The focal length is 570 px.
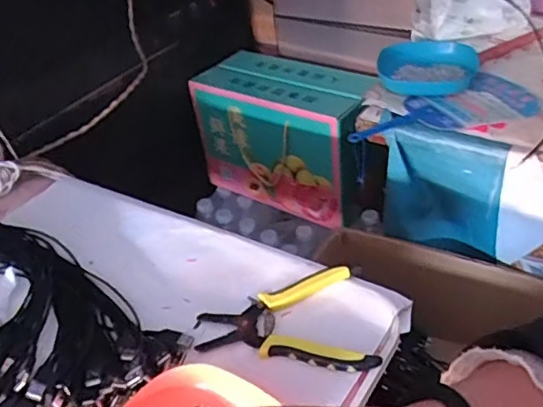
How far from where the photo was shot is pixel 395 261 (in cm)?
82.8

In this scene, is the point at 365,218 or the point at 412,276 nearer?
the point at 412,276

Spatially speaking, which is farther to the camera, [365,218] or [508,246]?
[365,218]

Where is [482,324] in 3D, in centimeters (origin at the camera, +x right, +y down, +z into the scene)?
(30.4, 17.4, 81.2)

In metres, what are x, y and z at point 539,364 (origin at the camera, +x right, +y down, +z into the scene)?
(0.139, 0.084, 0.292)

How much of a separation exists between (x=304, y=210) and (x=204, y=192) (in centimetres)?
23.0

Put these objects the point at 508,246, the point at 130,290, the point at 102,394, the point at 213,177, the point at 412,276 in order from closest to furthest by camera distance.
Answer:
the point at 102,394
the point at 130,290
the point at 508,246
the point at 412,276
the point at 213,177

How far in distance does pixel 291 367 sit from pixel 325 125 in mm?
501

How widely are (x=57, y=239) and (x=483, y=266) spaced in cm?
55.2

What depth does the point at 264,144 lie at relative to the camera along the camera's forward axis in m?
1.012

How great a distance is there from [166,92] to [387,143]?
1.582 feet

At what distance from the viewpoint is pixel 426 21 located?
85.3cm

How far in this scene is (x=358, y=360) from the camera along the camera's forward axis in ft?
1.542

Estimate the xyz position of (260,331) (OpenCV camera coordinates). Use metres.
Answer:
(-0.010, 0.116, 0.514)

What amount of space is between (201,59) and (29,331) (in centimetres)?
64.7

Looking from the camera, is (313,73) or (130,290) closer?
(130,290)

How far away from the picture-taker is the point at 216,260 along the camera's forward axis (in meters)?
0.604

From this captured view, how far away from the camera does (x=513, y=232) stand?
0.724m

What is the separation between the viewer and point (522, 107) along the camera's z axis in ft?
2.352

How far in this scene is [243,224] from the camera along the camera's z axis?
109.4cm

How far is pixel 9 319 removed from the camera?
56.7 cm

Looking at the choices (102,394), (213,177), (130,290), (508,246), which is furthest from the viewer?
(213,177)

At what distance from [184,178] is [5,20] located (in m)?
0.433
